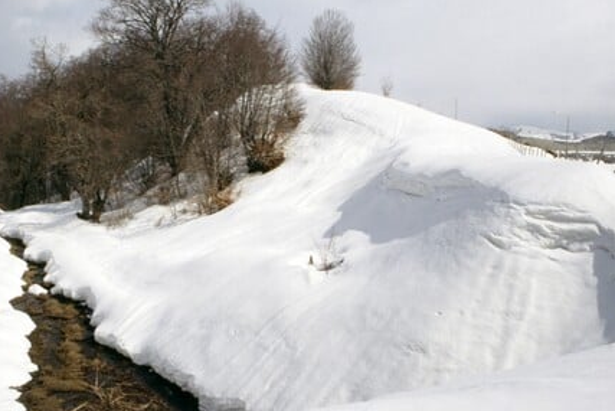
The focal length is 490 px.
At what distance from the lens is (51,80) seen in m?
25.9

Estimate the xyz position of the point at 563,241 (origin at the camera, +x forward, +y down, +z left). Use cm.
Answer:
(871, 62, -440)

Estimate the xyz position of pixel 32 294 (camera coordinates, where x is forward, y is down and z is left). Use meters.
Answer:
(13.26, 2.49, 7.69)

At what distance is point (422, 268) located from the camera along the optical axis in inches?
366

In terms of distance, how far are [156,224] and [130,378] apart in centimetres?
912

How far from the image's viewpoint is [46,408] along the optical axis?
7.65 meters

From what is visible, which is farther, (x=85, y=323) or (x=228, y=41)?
(x=228, y=41)

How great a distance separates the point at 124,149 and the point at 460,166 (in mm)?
15419

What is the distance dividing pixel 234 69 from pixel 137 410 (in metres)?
14.8

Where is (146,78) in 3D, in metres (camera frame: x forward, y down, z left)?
(22.61, -5.91, 7.53)

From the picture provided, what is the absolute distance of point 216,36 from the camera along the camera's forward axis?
2257cm

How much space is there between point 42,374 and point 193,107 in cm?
1359

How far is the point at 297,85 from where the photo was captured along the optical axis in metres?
24.3

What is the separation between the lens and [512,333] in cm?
774

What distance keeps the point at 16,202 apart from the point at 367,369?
3484 centimetres

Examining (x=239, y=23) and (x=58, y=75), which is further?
(x=58, y=75)

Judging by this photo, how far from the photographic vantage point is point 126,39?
79.3ft

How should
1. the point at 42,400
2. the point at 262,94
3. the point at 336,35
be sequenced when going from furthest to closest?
the point at 336,35 > the point at 262,94 > the point at 42,400

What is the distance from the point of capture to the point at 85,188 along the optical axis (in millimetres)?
20581

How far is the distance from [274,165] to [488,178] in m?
10.7

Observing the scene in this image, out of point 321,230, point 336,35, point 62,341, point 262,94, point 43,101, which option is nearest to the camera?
point 62,341

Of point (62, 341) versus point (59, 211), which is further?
point (59, 211)

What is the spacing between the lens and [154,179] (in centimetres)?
2204
